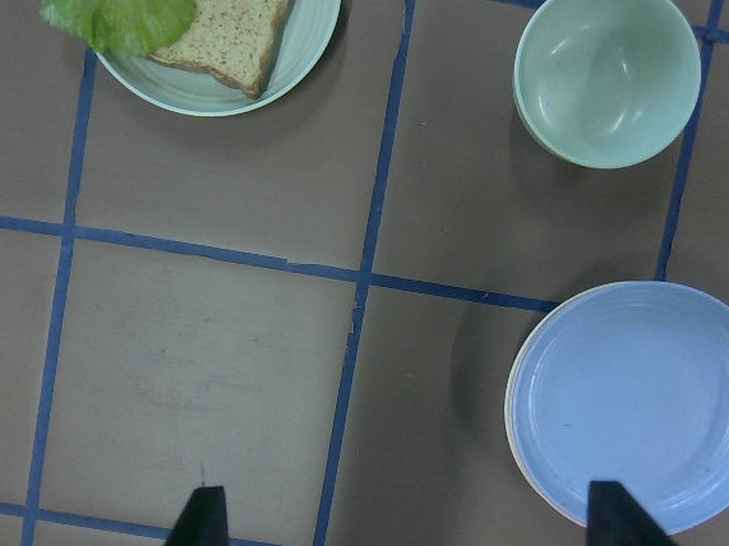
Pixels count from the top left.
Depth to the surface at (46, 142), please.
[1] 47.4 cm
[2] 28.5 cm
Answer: [1] 47.4 cm
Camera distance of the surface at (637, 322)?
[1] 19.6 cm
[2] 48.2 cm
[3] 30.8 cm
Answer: [2] 48.2 cm
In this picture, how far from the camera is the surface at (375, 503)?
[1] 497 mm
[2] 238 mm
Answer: [1] 497 mm
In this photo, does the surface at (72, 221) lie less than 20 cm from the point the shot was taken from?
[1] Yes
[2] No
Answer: [2] No
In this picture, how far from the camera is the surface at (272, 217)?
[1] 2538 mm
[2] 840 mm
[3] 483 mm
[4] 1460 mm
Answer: [3] 483 mm
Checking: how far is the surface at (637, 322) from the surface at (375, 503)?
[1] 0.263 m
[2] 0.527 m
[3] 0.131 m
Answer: [1] 0.263 m
